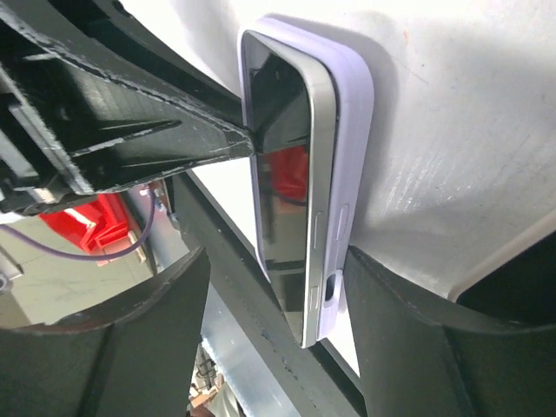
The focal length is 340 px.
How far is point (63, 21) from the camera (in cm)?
11.5
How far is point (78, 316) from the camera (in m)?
0.08
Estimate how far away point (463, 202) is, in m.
0.10
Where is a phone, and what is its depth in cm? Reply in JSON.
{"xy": [307, 100], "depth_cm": 9.5}
